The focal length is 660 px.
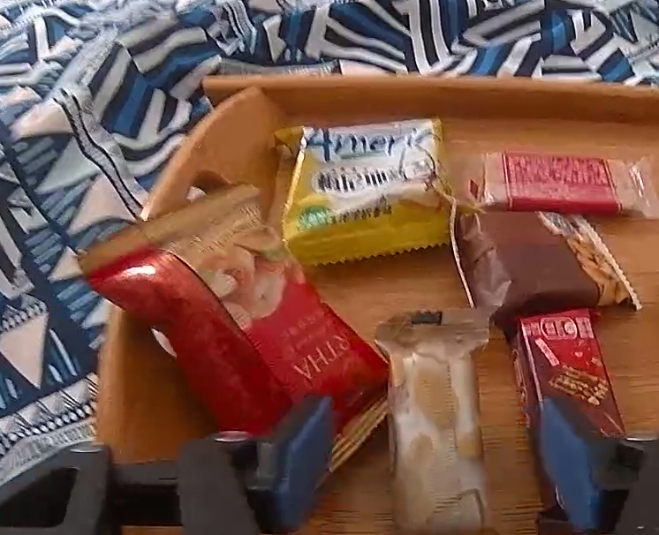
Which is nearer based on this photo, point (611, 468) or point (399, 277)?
point (611, 468)

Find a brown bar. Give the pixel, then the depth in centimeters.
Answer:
(534, 265), 21.3 centimeters

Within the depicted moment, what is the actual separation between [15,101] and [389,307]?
0.915 ft

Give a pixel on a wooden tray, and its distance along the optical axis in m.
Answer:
(534, 101), 0.299 m

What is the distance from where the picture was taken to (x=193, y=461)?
0.314 feet

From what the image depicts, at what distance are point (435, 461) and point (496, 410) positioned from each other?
3.9 centimetres

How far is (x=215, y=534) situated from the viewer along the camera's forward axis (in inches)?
2.97

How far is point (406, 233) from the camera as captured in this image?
0.763 ft

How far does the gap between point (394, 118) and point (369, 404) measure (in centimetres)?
16.3

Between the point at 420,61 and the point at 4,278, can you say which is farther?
the point at 420,61

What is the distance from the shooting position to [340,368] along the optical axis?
181 millimetres

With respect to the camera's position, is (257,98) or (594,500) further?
(257,98)

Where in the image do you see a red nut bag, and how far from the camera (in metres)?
[234, 327], 0.172 metres

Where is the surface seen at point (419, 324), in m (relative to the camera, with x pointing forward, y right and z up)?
(0.189, 0.026, -0.016)

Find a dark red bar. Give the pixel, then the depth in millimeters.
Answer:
(570, 371), 185 millimeters

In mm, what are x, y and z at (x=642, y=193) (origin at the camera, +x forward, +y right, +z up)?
(254, 131, 31)

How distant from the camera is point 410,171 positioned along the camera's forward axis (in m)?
0.248

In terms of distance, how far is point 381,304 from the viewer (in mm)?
227

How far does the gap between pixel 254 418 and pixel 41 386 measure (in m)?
0.095

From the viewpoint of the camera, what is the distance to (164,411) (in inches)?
7.22

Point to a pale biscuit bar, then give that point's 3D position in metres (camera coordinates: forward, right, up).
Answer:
(437, 424), at (0.170, 0.028, -0.042)

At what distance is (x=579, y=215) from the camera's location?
253 mm

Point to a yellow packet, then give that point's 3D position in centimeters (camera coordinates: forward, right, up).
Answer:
[367, 203], at (23.7, 1.3, 2.3)
